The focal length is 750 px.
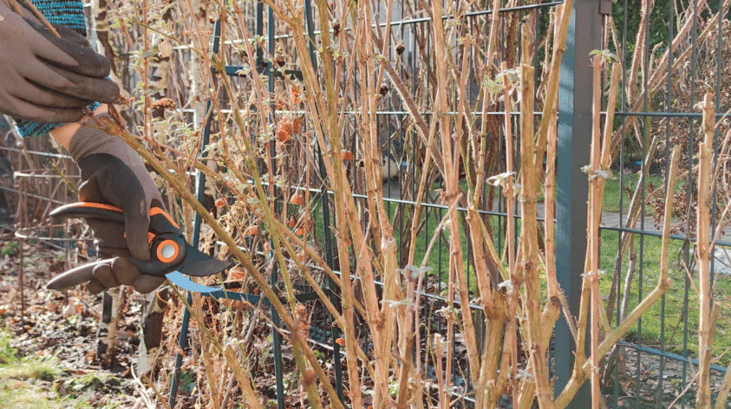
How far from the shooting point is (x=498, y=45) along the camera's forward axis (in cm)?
375

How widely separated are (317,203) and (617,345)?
1.84 m

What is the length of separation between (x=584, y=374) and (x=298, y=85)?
1.47 meters

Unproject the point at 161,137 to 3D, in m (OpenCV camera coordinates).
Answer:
(-0.90, -0.30, 3.30)

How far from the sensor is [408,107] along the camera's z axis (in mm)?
3445

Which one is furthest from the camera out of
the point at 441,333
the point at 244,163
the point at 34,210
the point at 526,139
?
the point at 34,210

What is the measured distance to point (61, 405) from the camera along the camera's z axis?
371 centimetres

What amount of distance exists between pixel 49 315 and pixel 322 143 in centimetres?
426

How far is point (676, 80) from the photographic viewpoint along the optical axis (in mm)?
4884

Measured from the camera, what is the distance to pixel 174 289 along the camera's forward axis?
1800mm

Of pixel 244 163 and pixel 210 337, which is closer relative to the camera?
pixel 210 337

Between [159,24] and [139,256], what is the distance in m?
1.05

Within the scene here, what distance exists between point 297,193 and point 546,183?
95.9 inches

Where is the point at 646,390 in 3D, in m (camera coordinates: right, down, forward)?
(1.45, 0.96, 3.93)

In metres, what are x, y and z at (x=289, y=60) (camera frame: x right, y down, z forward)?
(-0.42, -0.79, 4.14)

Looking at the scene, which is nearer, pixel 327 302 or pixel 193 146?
pixel 327 302

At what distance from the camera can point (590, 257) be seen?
1299 millimetres

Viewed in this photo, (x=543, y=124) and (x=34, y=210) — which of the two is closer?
(x=543, y=124)

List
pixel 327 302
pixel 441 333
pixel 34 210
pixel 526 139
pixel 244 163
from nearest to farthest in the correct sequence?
1. pixel 526 139
2. pixel 327 302
3. pixel 244 163
4. pixel 441 333
5. pixel 34 210

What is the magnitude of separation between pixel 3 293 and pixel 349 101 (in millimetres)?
3395

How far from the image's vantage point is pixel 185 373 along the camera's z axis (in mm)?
4163

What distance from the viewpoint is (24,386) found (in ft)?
13.1

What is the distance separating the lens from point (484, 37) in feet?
12.1
